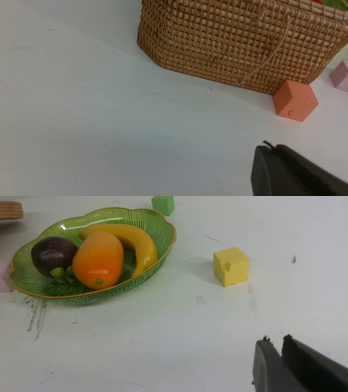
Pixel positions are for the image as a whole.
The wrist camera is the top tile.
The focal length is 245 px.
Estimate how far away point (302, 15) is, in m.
0.259
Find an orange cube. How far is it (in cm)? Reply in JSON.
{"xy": [294, 99], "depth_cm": 29.2}
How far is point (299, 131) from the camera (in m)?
0.313
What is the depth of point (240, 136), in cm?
27.6
